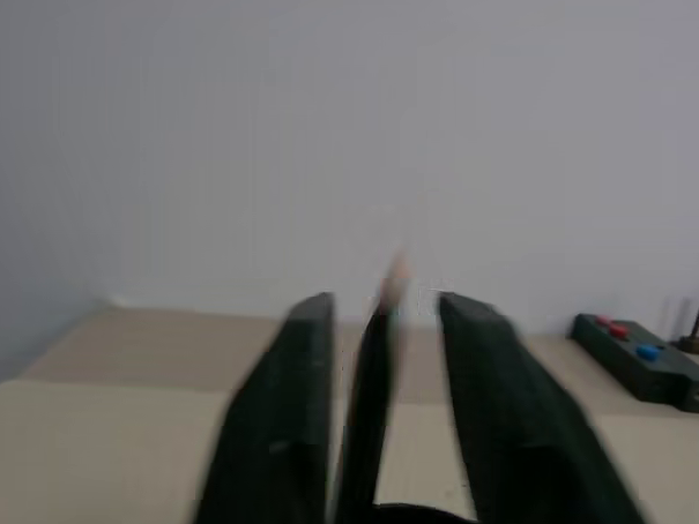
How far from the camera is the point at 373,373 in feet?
0.306

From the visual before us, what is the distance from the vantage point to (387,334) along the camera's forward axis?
0.093m

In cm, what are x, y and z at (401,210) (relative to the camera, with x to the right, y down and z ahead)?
(6.7, -6.6, 58.0)

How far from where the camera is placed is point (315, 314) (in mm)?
87

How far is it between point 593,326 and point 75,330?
645mm

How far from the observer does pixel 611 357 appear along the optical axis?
566 mm

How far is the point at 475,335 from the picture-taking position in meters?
0.078

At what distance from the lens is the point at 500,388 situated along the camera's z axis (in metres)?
0.067

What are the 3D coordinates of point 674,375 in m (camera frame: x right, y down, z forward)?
(0.362, 0.127, 0.502)

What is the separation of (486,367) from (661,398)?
0.567m

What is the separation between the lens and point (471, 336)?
7.8 centimetres

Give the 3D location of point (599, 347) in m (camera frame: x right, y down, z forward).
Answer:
(0.328, 0.113, 0.594)

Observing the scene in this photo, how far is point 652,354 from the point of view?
527 millimetres

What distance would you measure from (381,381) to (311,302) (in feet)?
0.072

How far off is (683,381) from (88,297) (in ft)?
2.302

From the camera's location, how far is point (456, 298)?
0.301 feet
